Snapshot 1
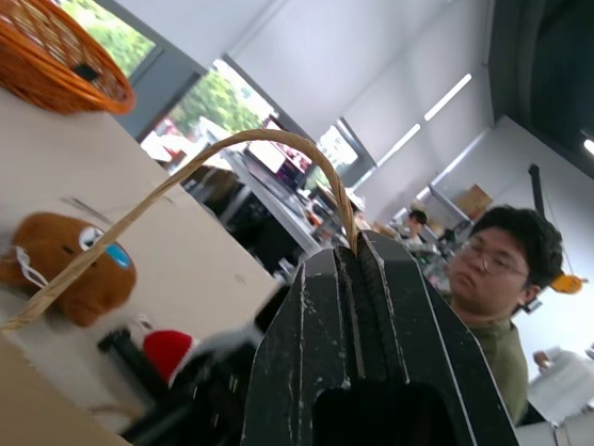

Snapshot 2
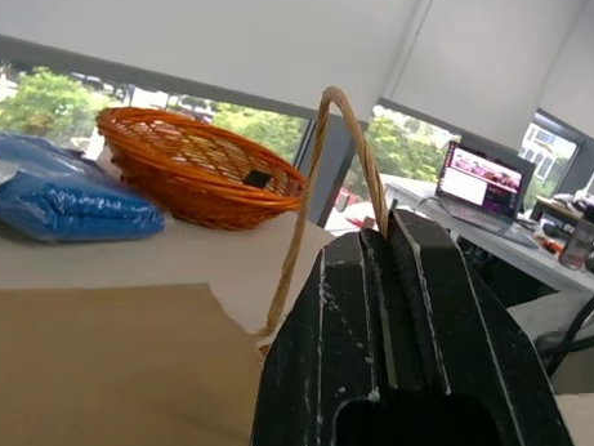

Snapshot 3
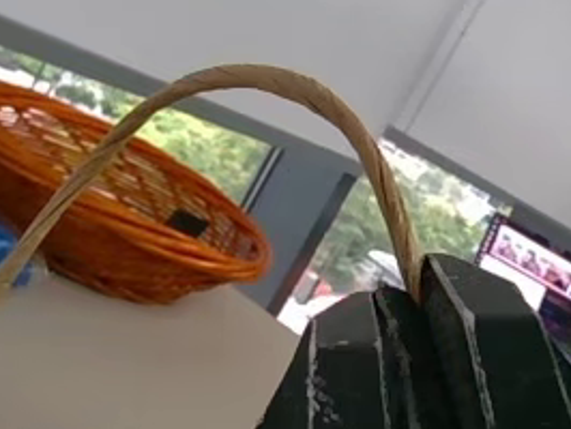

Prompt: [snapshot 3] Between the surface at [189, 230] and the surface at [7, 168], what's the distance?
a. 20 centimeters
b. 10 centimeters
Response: a. 20 centimeters

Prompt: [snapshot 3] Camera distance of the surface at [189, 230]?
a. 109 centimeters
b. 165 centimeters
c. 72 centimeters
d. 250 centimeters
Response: c. 72 centimeters

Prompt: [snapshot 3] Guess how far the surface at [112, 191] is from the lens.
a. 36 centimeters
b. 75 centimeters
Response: b. 75 centimeters

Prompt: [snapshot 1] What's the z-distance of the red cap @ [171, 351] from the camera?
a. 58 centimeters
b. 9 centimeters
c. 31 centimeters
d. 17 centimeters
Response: c. 31 centimeters

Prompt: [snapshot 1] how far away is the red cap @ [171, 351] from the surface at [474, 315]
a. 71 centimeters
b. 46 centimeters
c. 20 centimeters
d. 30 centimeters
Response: a. 71 centimeters

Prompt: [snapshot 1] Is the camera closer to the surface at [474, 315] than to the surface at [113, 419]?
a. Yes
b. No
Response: b. No

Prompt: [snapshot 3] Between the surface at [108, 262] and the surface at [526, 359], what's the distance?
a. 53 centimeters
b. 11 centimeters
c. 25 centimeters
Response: a. 53 centimeters

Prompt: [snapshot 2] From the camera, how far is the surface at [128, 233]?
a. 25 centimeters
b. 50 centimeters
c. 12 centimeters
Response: b. 50 centimeters

